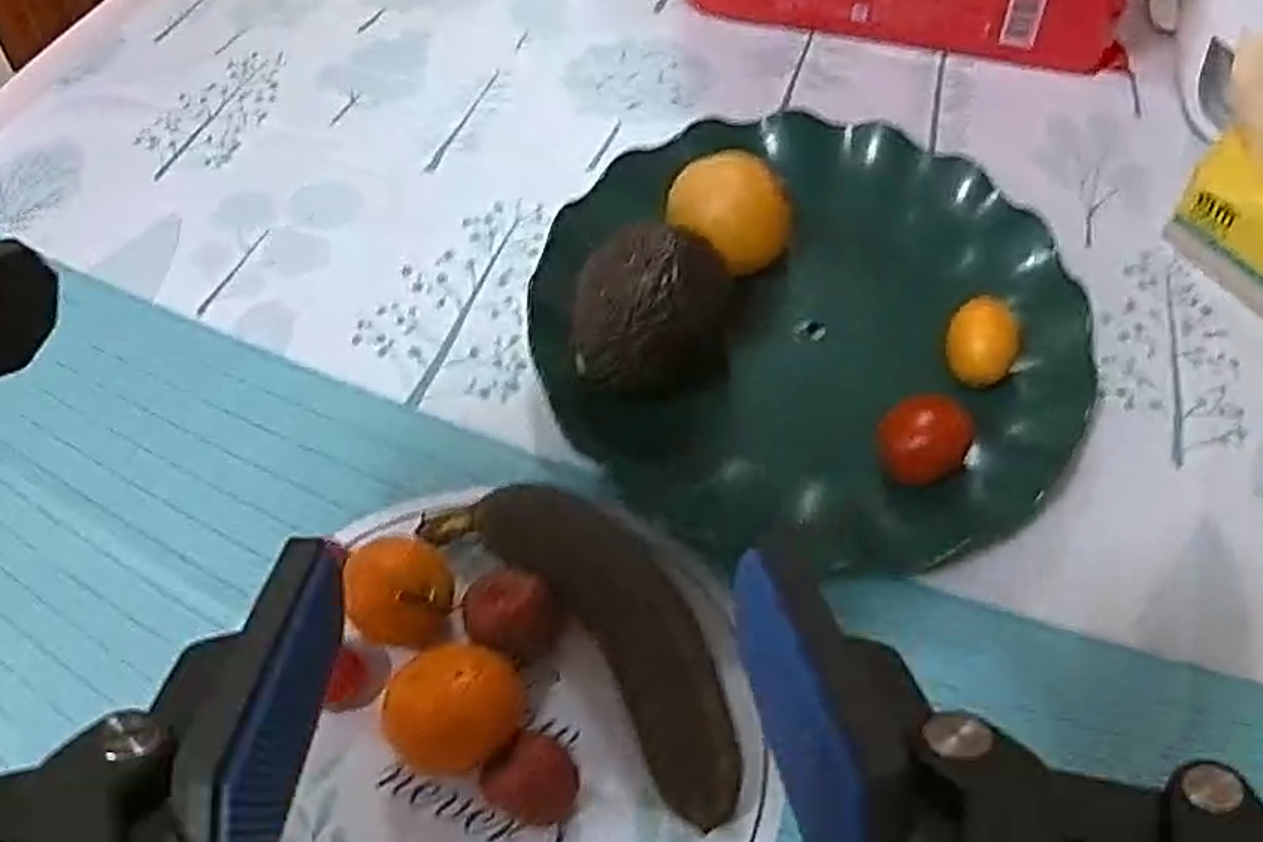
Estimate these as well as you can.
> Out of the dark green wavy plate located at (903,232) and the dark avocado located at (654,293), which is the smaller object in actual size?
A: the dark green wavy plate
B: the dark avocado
B: the dark avocado
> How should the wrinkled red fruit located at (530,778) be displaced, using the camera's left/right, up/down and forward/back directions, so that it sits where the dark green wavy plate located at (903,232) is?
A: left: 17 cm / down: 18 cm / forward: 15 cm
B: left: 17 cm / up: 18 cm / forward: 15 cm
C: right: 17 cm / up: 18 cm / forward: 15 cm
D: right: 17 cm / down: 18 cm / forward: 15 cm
C: right: 17 cm / up: 18 cm / forward: 15 cm
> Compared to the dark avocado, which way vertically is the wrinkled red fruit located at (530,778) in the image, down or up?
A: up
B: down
B: down
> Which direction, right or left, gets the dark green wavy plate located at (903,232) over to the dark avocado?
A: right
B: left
B: left
